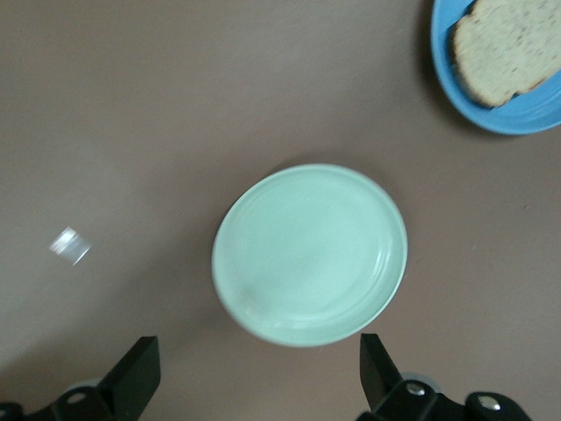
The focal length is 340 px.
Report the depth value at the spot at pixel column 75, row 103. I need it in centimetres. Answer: 30.6 cm
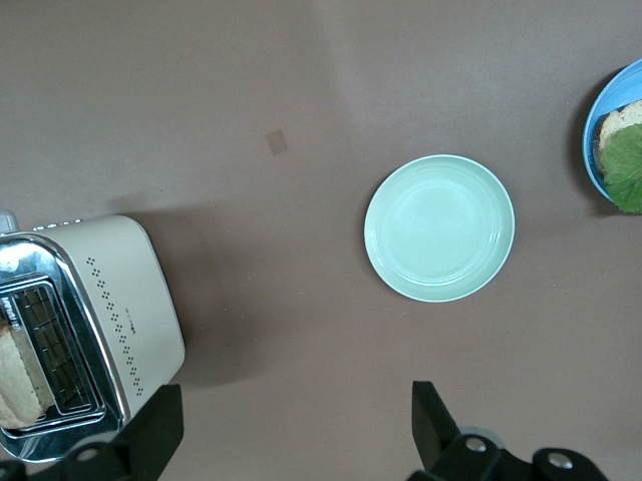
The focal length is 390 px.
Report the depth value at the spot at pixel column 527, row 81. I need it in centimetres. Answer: 49.7 cm
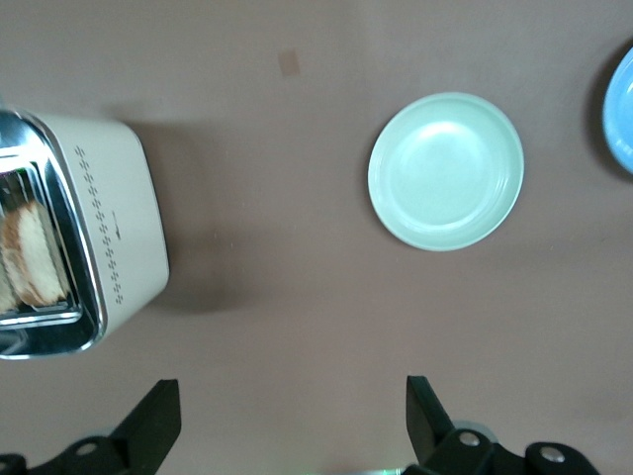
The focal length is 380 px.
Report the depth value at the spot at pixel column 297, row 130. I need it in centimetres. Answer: 50.7 cm
